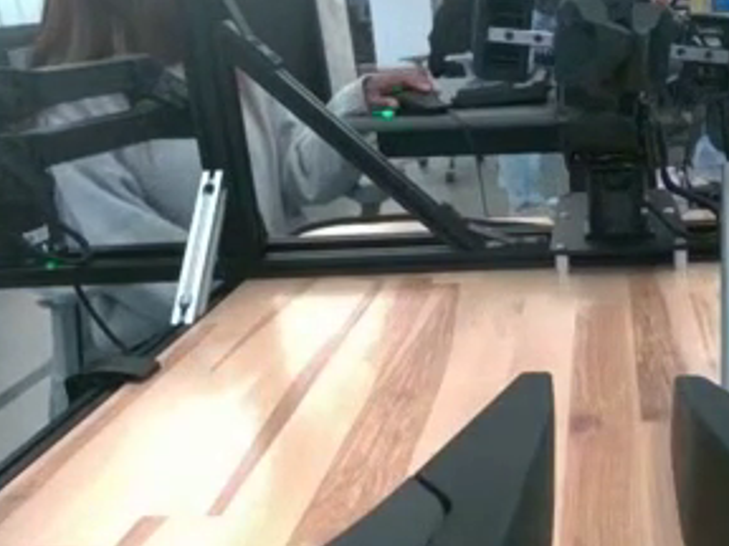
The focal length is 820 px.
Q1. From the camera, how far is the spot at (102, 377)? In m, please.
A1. The spot at (102, 377) sits 0.657 m from the camera.

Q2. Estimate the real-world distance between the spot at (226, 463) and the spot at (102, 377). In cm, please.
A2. The distance separating the spot at (226, 463) and the spot at (102, 377) is roughly 19.8 cm.

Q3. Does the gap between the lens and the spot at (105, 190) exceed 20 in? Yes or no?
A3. yes

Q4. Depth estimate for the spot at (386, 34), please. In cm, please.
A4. The spot at (386, 34) has a depth from the camera of 437.0 cm.

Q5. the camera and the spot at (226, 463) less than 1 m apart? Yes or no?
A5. yes

